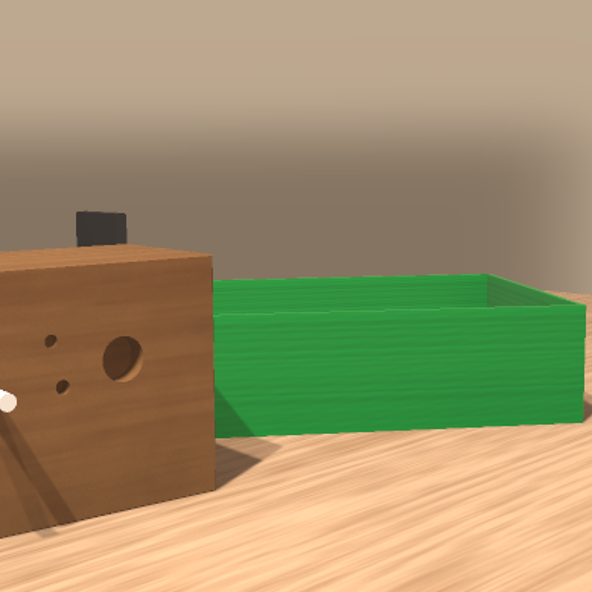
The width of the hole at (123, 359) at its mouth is 1.7 cm.
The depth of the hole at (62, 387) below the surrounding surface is 0.6 cm.
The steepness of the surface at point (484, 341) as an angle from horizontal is 90°.
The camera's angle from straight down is 83°.
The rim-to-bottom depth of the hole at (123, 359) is 0.9 cm.
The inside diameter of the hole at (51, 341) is 0.5 cm.
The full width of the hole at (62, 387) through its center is 0.5 cm.
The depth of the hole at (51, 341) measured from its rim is 0.3 cm.
